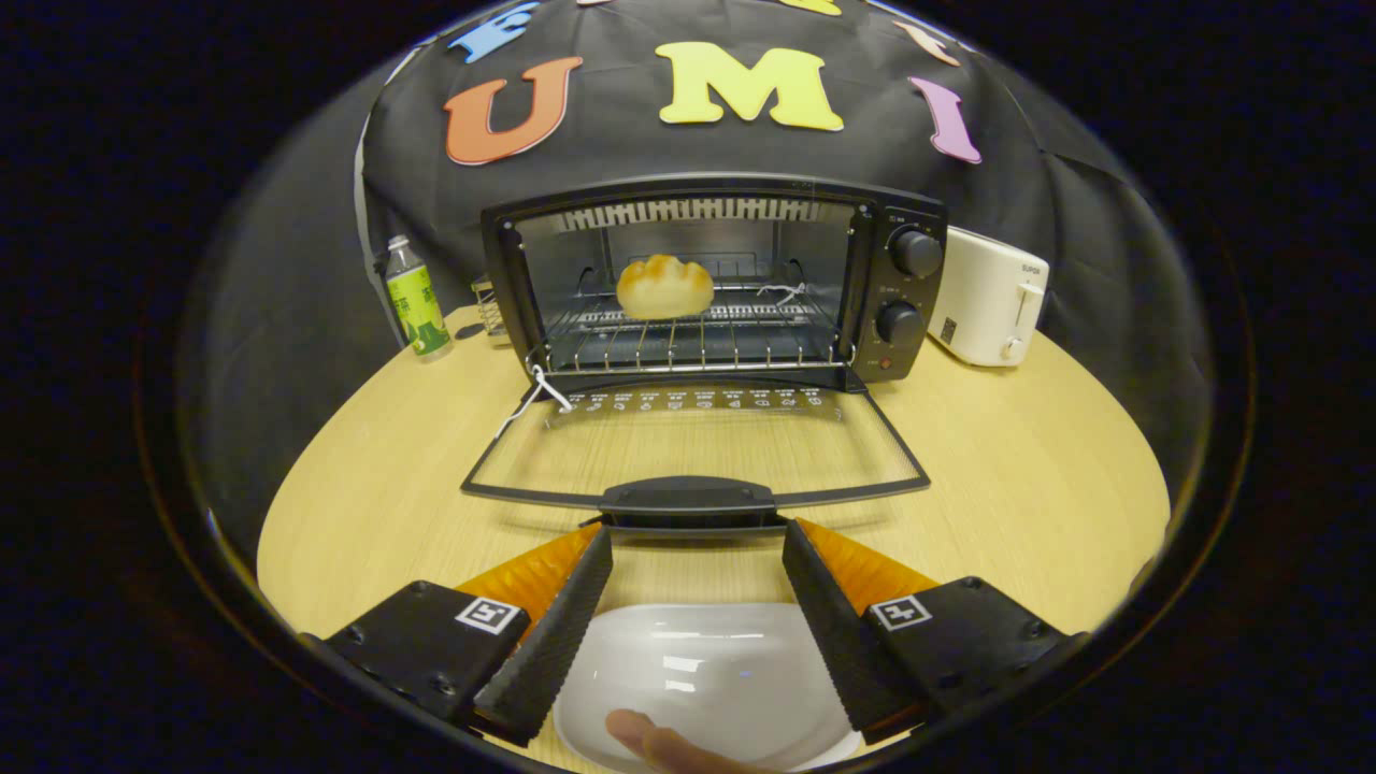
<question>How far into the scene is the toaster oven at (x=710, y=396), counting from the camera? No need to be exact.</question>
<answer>29 centimeters</answer>
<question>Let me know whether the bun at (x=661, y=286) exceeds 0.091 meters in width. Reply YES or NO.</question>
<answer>NO</answer>
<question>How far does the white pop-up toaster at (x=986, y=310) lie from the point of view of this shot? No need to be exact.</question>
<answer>26 centimeters</answer>
